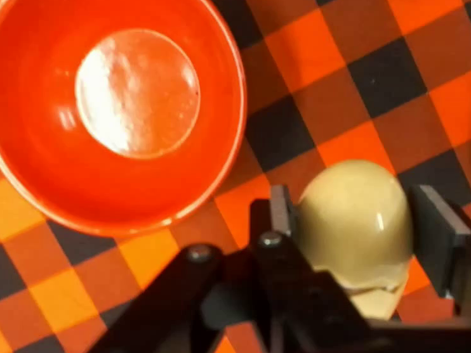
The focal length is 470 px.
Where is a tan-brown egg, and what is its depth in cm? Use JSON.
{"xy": [353, 214], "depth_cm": 15.4}
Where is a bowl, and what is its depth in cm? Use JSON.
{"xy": [40, 112], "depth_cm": 31.1}
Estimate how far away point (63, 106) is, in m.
0.321
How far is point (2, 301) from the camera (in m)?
0.363
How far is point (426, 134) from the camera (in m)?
0.308
